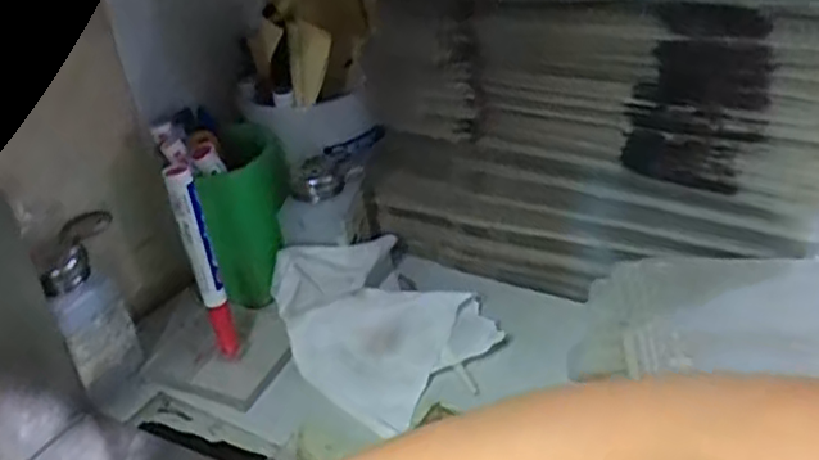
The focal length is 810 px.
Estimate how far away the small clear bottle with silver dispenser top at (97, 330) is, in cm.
55.0
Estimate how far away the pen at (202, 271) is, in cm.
53.3
